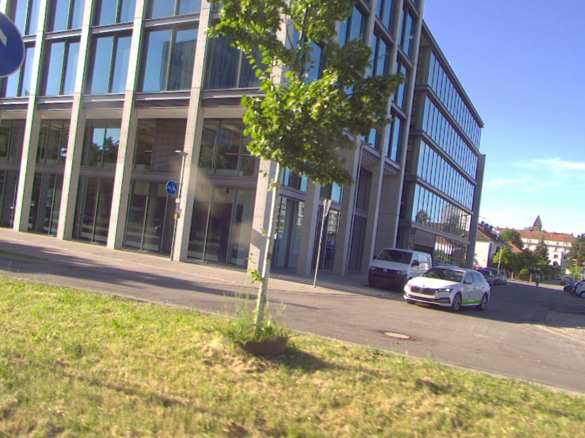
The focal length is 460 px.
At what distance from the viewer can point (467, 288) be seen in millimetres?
15466

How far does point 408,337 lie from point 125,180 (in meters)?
17.9

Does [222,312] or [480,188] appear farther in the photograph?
[480,188]

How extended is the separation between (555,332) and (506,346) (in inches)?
188

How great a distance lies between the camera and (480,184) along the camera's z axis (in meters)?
57.4

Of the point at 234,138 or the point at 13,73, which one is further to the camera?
the point at 234,138

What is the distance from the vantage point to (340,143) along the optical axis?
4936mm

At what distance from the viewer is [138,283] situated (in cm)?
1166

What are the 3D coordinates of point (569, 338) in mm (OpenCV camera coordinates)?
(7341, 3041, 11820)

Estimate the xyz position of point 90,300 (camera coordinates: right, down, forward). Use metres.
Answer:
(-3.32, 1.29, 7.46)

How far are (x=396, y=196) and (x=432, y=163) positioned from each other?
9.12 m

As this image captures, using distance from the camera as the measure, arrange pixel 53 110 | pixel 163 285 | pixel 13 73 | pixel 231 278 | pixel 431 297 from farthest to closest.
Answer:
pixel 53 110 → pixel 231 278 → pixel 431 297 → pixel 163 285 → pixel 13 73

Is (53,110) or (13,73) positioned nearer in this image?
(13,73)

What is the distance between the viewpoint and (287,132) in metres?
4.83

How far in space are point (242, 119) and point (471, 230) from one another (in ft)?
187

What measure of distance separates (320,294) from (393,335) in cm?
714

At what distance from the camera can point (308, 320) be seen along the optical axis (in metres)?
8.84

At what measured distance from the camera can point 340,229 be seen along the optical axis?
82.5 ft

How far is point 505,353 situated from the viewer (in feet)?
26.2

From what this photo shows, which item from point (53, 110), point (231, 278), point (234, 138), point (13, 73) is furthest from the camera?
point (53, 110)

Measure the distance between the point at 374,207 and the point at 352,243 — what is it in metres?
3.26

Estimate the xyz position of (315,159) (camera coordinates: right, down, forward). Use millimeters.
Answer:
(264, -647, 5210)

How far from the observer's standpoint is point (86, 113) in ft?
80.6
